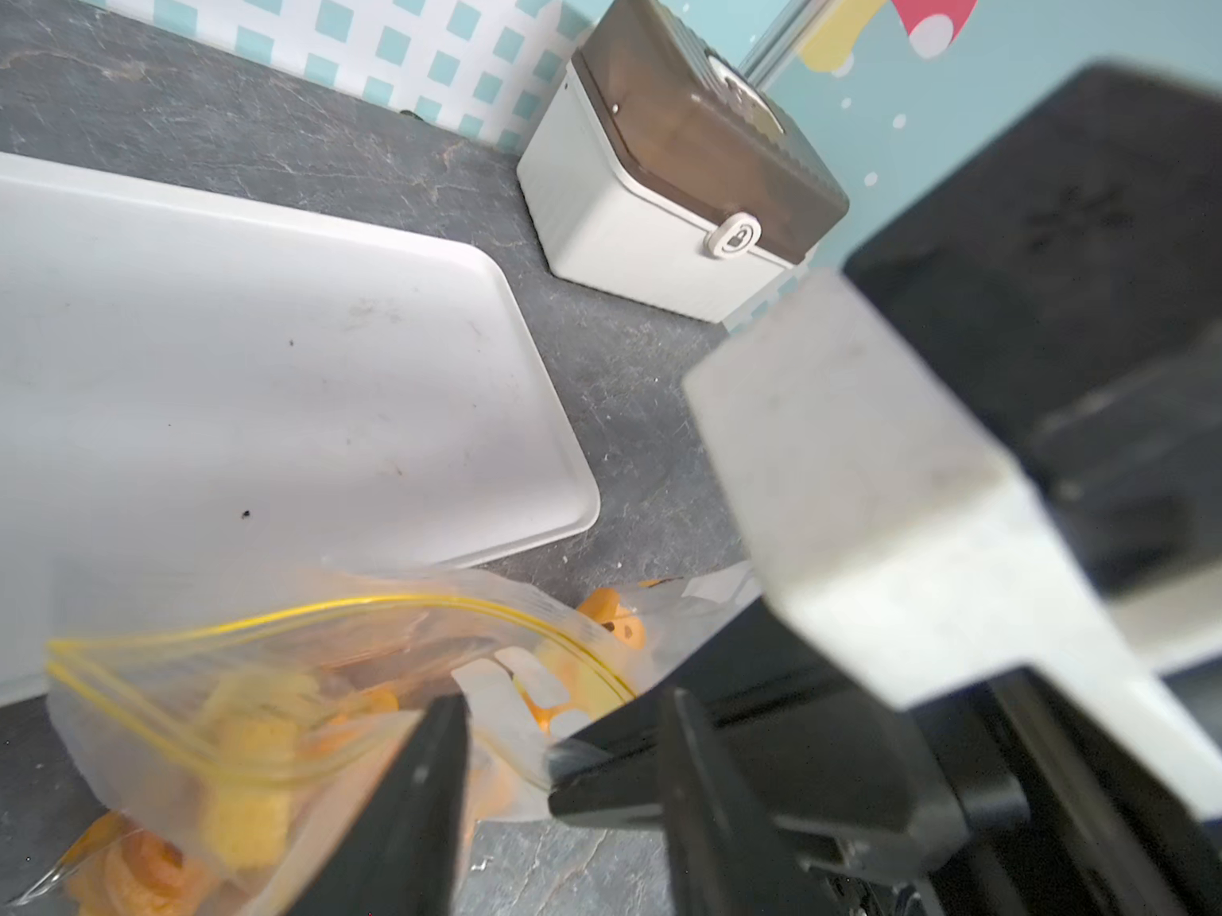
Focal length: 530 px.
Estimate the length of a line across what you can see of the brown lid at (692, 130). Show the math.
Real size: about 33.2 cm
Endpoints: (587, 38), (817, 240)
Apparent size = sqrt((817 - 587)^2 + (240 - 38)^2) = 306 px
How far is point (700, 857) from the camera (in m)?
0.068
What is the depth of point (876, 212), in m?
0.676
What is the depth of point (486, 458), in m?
0.391
